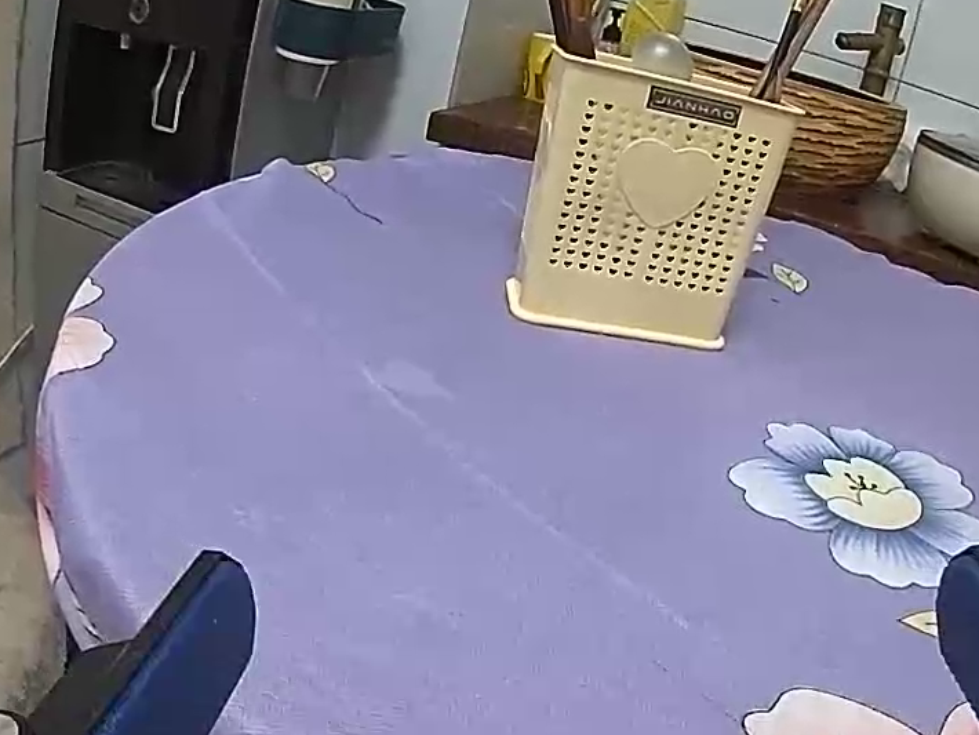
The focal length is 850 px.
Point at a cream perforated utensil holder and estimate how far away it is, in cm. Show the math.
Position in the image: (657, 175)
Opposite edges: (531, 183), (759, 227)
Span in pixels = √((759 - 531)² + (227 - 183)²) = 232 px
Real span ≈ 13.5 cm
Depth = focal length · real span / span in pixels = 850 · 13.5 / 232 = 49.5 cm
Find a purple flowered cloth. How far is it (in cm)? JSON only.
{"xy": [603, 730], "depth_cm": 22.5}
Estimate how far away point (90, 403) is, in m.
0.304
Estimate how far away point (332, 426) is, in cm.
34.0
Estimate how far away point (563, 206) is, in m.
0.468
